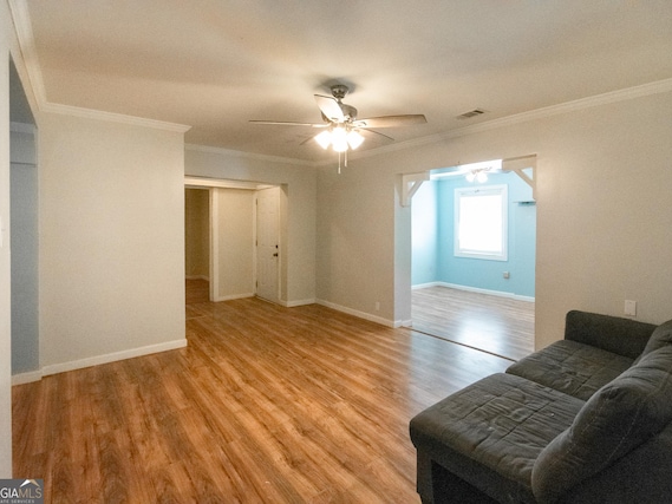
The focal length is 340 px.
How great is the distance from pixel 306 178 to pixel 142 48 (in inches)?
149

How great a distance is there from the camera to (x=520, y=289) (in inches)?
255

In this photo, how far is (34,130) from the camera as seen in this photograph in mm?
3127

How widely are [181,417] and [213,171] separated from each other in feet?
11.0

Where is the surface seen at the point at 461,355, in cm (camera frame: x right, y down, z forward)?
(136, 112, 365)

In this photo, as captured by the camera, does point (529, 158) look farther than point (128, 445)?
Yes

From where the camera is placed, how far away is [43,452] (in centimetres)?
215

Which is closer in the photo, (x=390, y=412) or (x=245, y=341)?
(x=390, y=412)

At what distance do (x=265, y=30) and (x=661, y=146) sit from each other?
9.80 ft

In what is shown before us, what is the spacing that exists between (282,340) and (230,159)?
2.71 meters

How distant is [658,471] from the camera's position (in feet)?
3.54

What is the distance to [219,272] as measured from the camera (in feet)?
21.4

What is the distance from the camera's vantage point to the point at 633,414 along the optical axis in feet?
3.55

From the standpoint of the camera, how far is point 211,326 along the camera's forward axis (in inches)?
191

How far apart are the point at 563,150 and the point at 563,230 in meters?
0.73

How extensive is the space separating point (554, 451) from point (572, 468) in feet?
0.25

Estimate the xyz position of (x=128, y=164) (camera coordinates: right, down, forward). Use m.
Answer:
(-2.15, -0.91, 3.62)

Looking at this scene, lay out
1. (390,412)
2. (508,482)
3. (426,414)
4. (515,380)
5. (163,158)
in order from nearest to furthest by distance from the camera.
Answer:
1. (508,482)
2. (426,414)
3. (515,380)
4. (390,412)
5. (163,158)

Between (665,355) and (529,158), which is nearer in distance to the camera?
(665,355)

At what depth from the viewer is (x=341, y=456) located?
6.80 feet

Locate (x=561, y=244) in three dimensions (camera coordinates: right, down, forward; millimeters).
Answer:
(2102, -67, 3116)

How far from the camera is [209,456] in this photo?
2.10 m

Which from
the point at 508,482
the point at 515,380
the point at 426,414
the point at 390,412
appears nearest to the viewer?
the point at 508,482
